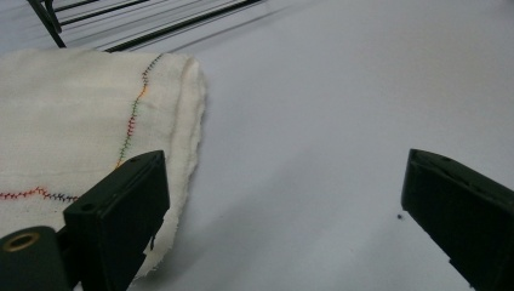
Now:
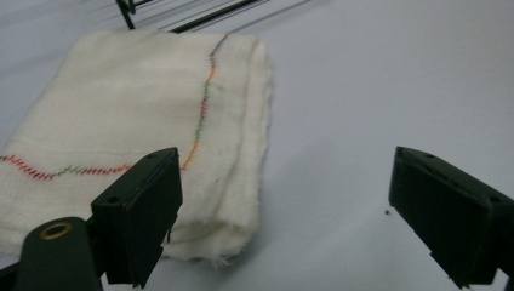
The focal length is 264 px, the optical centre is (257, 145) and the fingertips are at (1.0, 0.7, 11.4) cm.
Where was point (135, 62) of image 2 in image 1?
[61, 81]
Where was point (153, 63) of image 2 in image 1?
[81, 82]
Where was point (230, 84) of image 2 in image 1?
[161, 102]
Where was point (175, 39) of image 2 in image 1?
[106, 58]
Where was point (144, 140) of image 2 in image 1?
[63, 160]
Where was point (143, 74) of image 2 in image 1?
[69, 93]
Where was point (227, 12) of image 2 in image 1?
[163, 34]
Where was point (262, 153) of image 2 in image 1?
[190, 170]
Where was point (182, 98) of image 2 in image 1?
[108, 117]
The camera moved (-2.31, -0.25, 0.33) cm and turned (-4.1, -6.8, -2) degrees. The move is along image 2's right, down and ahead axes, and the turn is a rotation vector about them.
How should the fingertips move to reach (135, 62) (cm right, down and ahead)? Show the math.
Same point in image 1: (61, 81)
Lens distortion: small
Without the rotation = (61, 81) rotated by (4.1, 6.8, 2) degrees = (105, 60)
Disparity in x = 105 - 135 = -30 px
Pixels from centre = 105 - 257 = -152 px
Depth = (focal length * move right - pixels from centre * move ahead) / disparity = (264 * (-2.31) - (-152) * 0.33) / (-30) = (-609.84 - (-50.16)) / (-30) = -559.68 / (-30) = 18.7 cm
Right of the camera = (x - centre x) * depth / focal length = (135 - 257) * 18.7 / 264 = -8.6 cm
Down from the camera = (y - centre y) * depth / focal length = (62 - 145) * 18.7 / 264 = -5.9 cm
Offset = (right, down, depth) - fingertips = (-8.6, -5.9, 18.7) - (1.0, 0.7, 11.4) = (-9.6, -6.6, 7.3) cm
Would closing now pinch that exact spot? no
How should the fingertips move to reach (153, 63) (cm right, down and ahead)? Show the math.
Same point in image 1: (81, 82)
Lens distortion: small
Without the rotation = (81, 82) rotated by (4.1, 6.8, 2) degrees = (123, 61)
Disparity in x = 123 - 153 = -30 px
Pixels from centre = 123 - 257 = -134 px
Depth = (focal length * move right - pixels from centre * move ahead) / disparity = (264 * (-2.31) - (-134) * 0.33) / (-30) = (-609.84 - (-44.22)) / (-30) = -565.62 / (-30) = 18.9 cm
Right of the camera = (x - centre x) * depth / focal length = (153 - 257) * 18.9 / 264 = -7.4 cm
Down from the camera = (y - centre y) * depth / focal length = (63 - 145) * 18.9 / 264 = -5.9 cm
Offset = (right, down, depth) - fingertips = (-7.4, -5.9, 18.9) - (1.0, 0.7, 11.4) = (-8.4, -6.6, 7.5) cm
Would closing now pinch that exact spot? no
